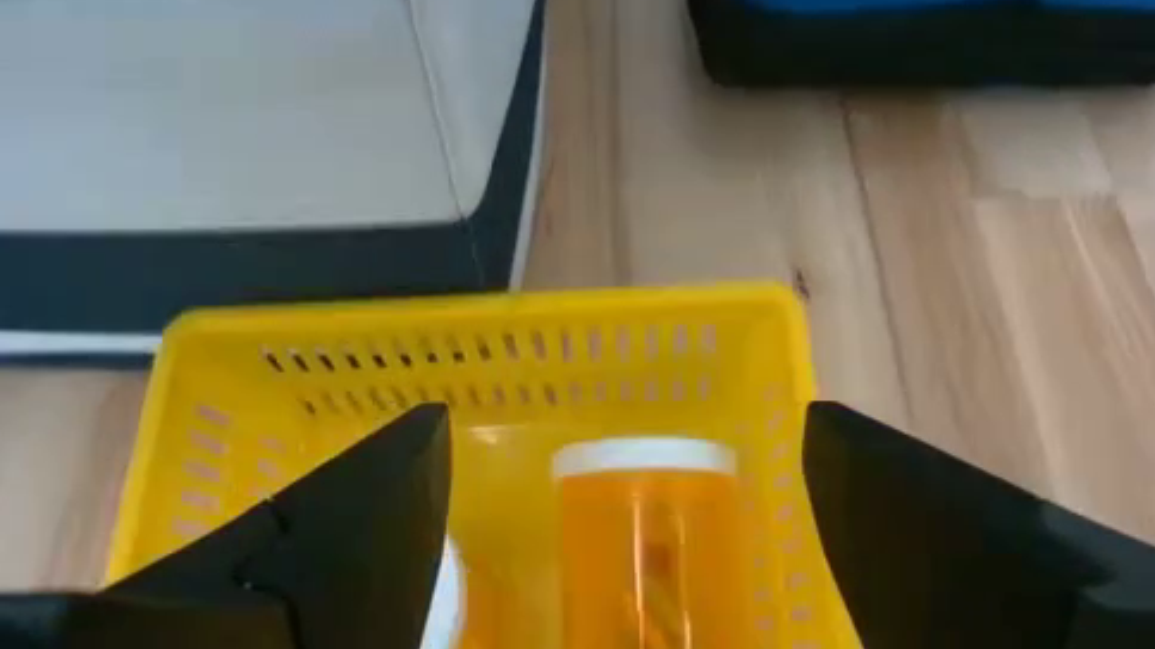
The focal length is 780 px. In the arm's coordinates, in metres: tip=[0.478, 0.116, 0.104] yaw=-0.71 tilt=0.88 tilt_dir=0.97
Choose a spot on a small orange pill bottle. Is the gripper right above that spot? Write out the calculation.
Small orange pill bottle: pixel (650, 547)
Where the gripper would land: (661, 553)
Error right in the picture ≈ -0.003 m
Error up in the picture ≈ 0.002 m
Picture right, in the arm's axes = (cos(yaw), sin(yaw)) = (cos(-0.71), sin(-0.71)) = (0.758, -0.652)
Picture up, in the arm's axes = (-sin(yaw), cos(yaw)) = (0.652, 0.758)
Move = error right × picture right + error up × picture up = -0.003 × (0.758, -0.652) + 0.002 × (0.652, 0.758) = (-0.001, 0.003) m
Target = tip + move = (0.478, 0.116) + (-0.001, 0.003) = (0.477, 0.119) m
Length of the move = √((-0.001)² + 0.003²) = 0.003 m
Lined up (within 0.02 m)? 0.003 < 0.02, so yes
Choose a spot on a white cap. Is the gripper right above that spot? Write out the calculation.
White cap: pixel (645, 452)
Where the gripper would land: (661, 553)
Error right in the picture ≈ -0.003 m
Error up in the picture ≈ 0.021 m
Picture right, in the arm's axes = (cos(yaw), sin(yaw)) = (cos(-0.71), sin(-0.71)) = (0.758, -0.652)
Picture up, in the arm's axes = (-sin(yaw), cos(yaw)) = (0.652, 0.758)
Move = error right × picture right + error up × picture up = -0.003 × (0.758, -0.652) + 0.021 × (0.652, 0.758) = (0.011, 0.018) m
Target = tip + move = (0.478, 0.116) + (0.011, 0.018) = (0.489, 0.134) m
Length of the move = √(0.011² + 0.018²) = 0.021 m
Lined up (within 0.02 m)? 0.021 ≥ 0.02, so no
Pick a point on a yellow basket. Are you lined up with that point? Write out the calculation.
Yellow basket: pixel (559, 368)
Where the gripper would land: (661, 553)
Error right in the picture ≈ -0.025 m
Error up in the picture ≈ 0.050 m
Picture right, in the arm's axes = (cos(yaw), sin(yaw)) = (cos(-0.71), sin(-0.71)) = (0.758, -0.652)
Picture up, in the arm's axes = (-sin(yaw), cos(yaw)) = (0.652, 0.758)
Move = error right × picture right + error up × picture up = -0.025 × (0.758, -0.652) + 0.050 × (0.652, 0.758) = (0.014, 0.054) m
Target = tip + move = (0.478, 0.116) + (0.014, 0.054) = (0.492, 0.170) m
Length of the move = √(0.014² + 0.054²) = 0.056 m
Lined up (within 0.02 m)? 0.056 ≥ 0.02, so no
